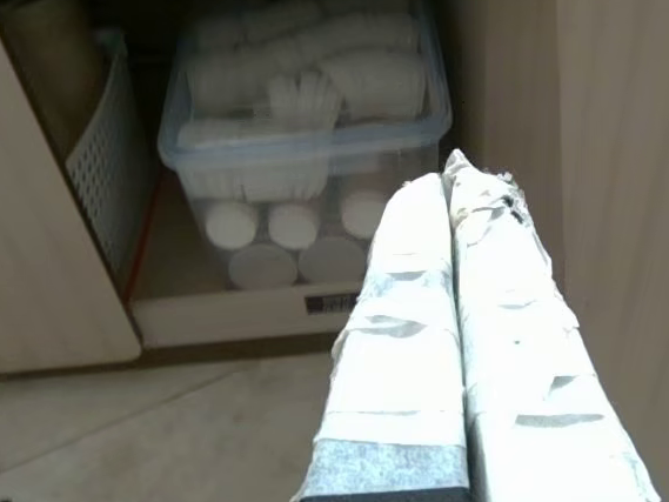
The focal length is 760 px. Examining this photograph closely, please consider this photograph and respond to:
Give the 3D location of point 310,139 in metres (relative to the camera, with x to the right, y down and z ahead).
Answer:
(-0.022, -0.110, 0.742)

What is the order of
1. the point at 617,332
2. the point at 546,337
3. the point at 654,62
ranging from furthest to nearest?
1. the point at 617,332
2. the point at 654,62
3. the point at 546,337

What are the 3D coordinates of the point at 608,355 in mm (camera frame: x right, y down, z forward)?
(171, 65, 459)

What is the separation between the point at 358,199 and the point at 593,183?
0.38 meters

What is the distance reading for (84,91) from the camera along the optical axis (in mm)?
925

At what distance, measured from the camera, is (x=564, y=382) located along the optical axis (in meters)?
0.08

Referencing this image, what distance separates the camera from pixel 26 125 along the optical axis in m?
0.66

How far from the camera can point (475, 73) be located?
69.8 cm

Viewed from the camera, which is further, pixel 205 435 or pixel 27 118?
pixel 205 435

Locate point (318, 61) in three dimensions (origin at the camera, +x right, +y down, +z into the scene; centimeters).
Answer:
(-1.8, -21.7, 85.9)

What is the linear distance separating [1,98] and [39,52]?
0.24 metres

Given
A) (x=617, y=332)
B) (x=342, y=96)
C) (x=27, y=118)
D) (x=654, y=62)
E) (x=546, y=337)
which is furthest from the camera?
(x=342, y=96)

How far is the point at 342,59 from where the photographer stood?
86.0 cm

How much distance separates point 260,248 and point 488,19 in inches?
14.77

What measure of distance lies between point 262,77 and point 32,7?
0.855ft

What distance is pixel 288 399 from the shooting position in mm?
889

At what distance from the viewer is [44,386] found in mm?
946

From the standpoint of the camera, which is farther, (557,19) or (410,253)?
(557,19)

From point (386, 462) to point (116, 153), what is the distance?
915 millimetres

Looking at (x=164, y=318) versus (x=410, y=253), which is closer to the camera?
(x=410, y=253)

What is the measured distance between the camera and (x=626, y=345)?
0.42 m

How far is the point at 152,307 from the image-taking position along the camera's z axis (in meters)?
0.88

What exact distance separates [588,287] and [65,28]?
686 mm
